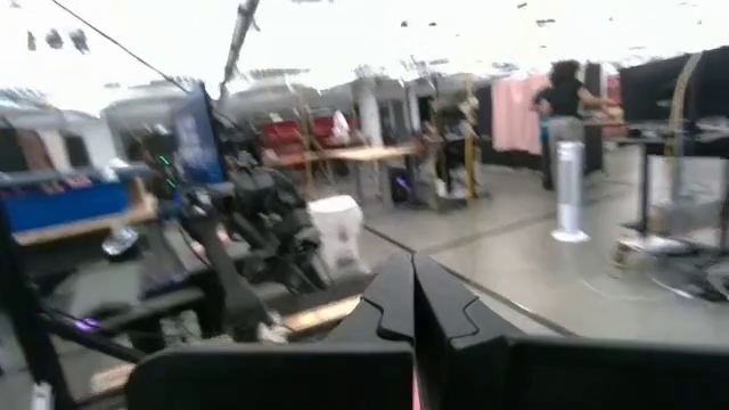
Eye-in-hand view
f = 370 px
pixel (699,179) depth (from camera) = 2479 millimetres.
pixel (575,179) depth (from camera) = 3408 millimetres.
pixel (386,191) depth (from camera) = 5194 millimetres.
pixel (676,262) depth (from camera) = 2560 millimetres.
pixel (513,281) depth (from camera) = 2617 millimetres.
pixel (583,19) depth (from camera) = 4615 millimetres.
